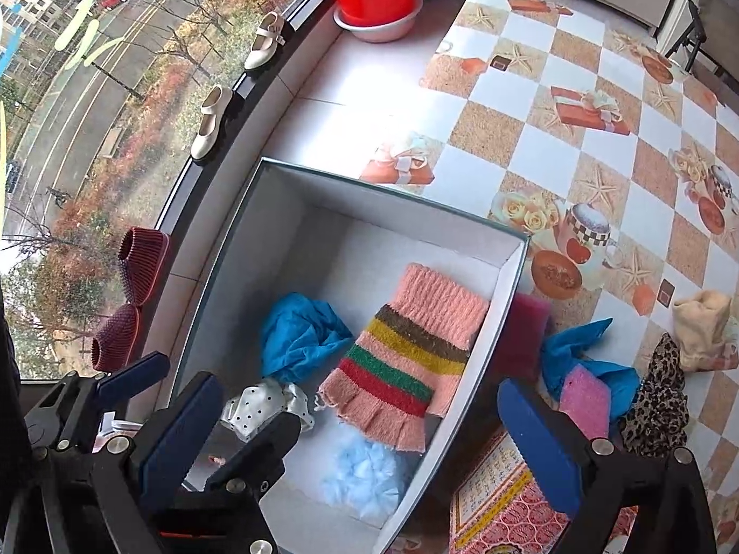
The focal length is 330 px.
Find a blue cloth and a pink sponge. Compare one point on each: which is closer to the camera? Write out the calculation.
Blue cloth: at (302, 330), depth ~ 25.9 cm
Pink sponge: at (586, 400), depth ~ 18.3 cm
Depths: 18.3 < 25.9
Answer: pink sponge
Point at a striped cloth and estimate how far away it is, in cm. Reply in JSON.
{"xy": [401, 371], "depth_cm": 25.0}
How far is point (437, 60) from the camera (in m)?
0.320
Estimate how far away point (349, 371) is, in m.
0.245
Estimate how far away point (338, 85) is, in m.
1.007
